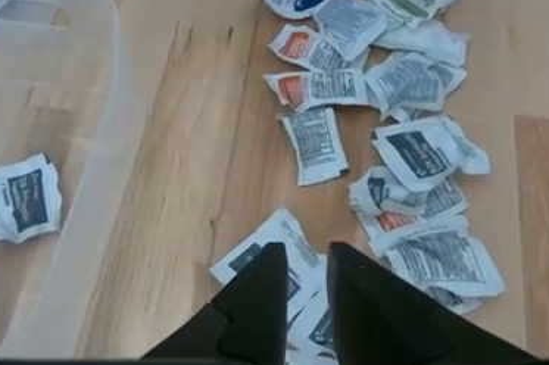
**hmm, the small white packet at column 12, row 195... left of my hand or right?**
left

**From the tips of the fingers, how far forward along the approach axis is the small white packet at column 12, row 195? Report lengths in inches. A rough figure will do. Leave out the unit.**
6

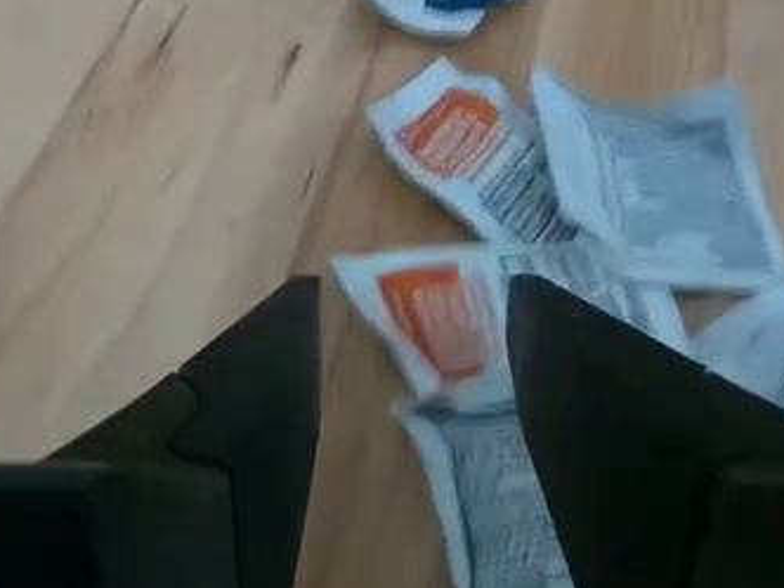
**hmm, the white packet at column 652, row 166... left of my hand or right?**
right

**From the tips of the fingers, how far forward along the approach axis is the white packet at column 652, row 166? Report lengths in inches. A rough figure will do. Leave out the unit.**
2

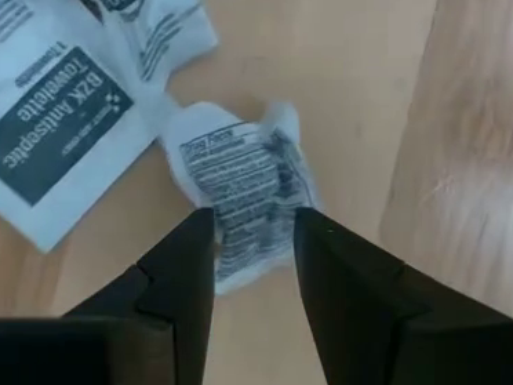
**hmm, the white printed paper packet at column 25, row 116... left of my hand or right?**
left

